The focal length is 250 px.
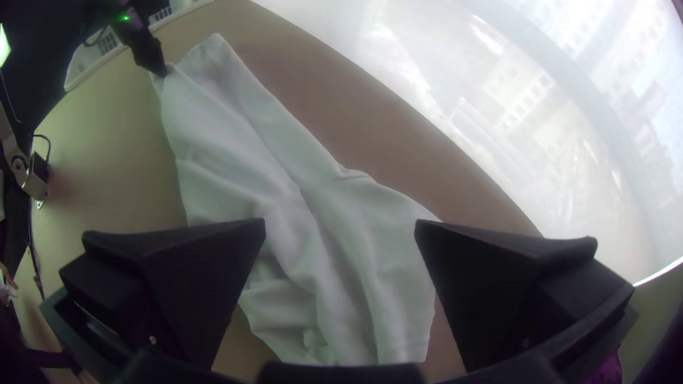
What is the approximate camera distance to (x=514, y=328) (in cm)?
4.0

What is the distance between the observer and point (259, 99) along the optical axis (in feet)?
1.113

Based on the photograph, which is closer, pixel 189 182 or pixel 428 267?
pixel 428 267

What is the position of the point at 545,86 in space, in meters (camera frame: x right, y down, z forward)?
(0.418, -0.158, 0.354)

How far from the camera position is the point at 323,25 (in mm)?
715

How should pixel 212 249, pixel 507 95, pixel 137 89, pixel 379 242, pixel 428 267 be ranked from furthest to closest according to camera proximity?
pixel 507 95 > pixel 137 89 > pixel 379 242 > pixel 428 267 > pixel 212 249

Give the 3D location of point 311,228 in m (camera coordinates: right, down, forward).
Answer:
(-0.029, 0.062, 0.226)

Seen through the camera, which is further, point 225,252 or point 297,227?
point 297,227

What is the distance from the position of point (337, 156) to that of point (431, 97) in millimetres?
409

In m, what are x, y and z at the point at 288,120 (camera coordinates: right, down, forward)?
(-0.073, -0.058, 0.323)

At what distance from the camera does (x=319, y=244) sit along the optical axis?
0.716ft

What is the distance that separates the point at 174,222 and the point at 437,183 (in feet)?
1.148

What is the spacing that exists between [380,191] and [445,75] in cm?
44.0

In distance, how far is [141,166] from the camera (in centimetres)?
26.5

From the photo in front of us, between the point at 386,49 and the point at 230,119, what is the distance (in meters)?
0.481

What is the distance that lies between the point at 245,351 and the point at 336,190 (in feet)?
0.675

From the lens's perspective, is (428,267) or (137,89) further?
(137,89)

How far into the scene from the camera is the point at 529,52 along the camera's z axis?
0.342m

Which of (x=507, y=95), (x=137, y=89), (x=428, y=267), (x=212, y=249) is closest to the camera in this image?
(x=212, y=249)

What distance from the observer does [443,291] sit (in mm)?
78

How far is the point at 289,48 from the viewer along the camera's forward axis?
0.426 metres

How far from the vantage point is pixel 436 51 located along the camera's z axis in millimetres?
510
